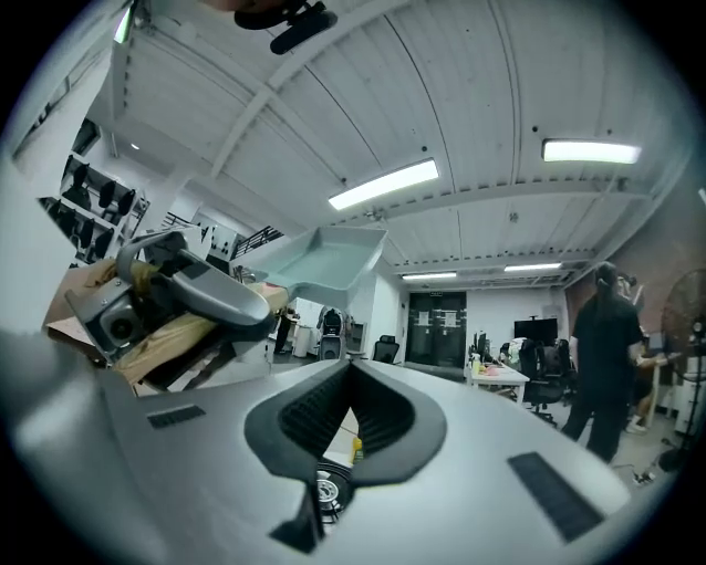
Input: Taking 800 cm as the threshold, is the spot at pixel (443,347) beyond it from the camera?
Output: No
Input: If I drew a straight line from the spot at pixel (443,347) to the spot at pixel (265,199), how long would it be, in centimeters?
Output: Somewhere around 516.7 cm.
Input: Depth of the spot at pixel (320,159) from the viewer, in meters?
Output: Its depth is about 1.615 m.
